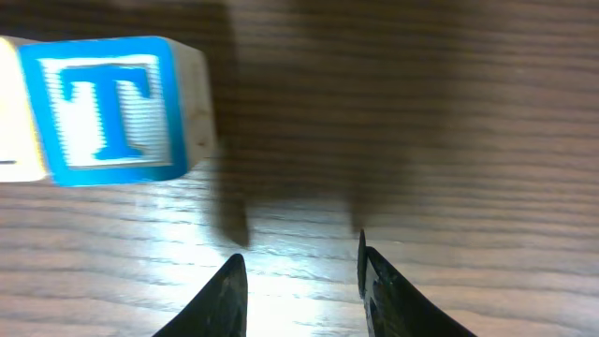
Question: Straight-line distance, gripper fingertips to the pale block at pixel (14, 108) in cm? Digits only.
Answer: 8.1

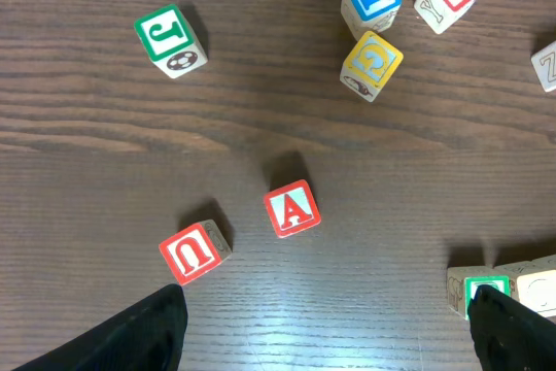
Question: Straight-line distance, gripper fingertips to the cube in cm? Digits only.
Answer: 12.1

